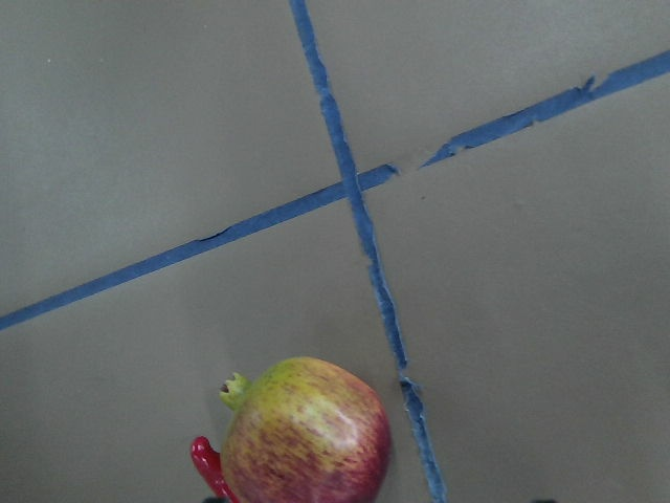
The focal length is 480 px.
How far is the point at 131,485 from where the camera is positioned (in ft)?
1.029

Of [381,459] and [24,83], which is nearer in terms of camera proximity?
[381,459]

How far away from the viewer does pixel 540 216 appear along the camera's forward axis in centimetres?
23.9

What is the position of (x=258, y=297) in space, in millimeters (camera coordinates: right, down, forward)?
(-48, 29, 294)

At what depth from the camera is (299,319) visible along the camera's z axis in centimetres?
28.2

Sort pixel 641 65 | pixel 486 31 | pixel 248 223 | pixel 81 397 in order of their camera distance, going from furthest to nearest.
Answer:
1. pixel 81 397
2. pixel 248 223
3. pixel 486 31
4. pixel 641 65

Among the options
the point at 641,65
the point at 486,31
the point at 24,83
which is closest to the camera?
the point at 641,65

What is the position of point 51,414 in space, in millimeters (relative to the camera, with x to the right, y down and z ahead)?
(-205, 118, 347)

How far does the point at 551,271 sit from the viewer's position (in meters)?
0.235

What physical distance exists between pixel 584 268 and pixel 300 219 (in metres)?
0.153

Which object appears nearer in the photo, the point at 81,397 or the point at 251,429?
the point at 251,429

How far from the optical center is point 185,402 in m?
0.305

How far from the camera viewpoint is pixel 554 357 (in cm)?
23.0

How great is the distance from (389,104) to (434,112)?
27 mm

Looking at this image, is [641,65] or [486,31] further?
[486,31]

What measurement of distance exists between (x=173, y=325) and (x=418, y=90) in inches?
8.27

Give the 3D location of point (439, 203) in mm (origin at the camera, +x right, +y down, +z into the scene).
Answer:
(55, -25, 259)

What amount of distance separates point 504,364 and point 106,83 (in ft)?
1.105

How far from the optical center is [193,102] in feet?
1.079

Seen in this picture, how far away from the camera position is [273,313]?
0.946ft

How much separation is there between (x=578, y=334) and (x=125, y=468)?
28.7cm

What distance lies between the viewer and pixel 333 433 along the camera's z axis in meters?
0.204

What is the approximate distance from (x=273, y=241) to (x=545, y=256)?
152 millimetres
